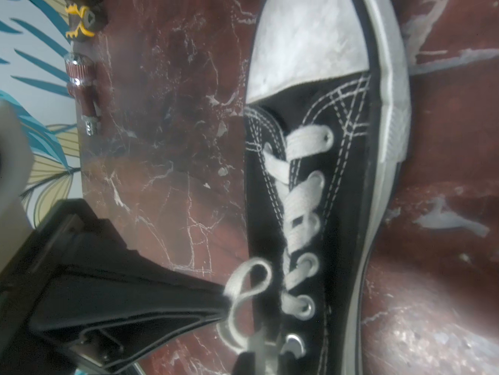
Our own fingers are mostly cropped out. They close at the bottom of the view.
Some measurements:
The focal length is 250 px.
Query: Give the straight-line distance between the scuffed white toe cap at 309,43 and the tool tip.
Result: 11.6 cm.
